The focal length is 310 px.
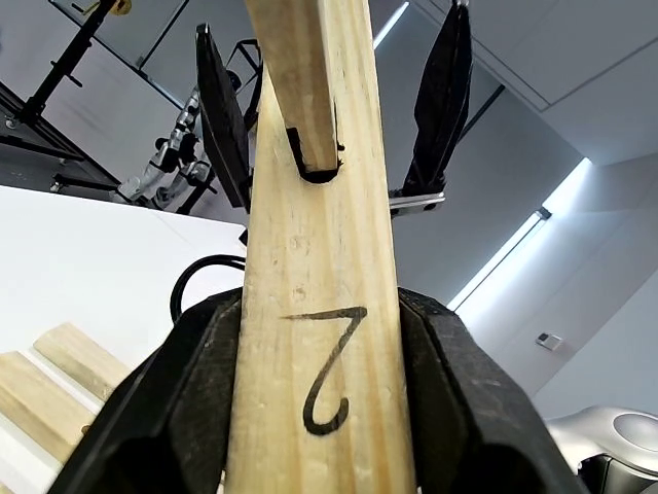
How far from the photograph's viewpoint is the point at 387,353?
0.073 m

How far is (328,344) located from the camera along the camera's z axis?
0.245ft

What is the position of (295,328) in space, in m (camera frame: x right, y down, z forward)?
(-0.008, 0.015, 0.077)

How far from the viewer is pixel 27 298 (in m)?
0.341

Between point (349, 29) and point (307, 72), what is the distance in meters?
0.081

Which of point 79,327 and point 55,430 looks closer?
point 55,430

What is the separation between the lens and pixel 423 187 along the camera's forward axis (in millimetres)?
151

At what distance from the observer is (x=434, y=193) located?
15.3cm

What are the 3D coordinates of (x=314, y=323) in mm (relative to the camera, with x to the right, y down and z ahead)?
(-4, 13, 77)

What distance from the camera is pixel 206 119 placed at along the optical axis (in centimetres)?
12.3

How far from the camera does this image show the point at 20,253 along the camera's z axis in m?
0.387

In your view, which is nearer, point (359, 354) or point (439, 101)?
point (359, 354)

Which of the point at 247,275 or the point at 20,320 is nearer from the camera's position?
the point at 247,275

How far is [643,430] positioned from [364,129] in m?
0.332

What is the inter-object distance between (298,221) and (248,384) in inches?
1.77

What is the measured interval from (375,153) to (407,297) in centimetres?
4.7

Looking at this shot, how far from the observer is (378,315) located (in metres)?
0.077
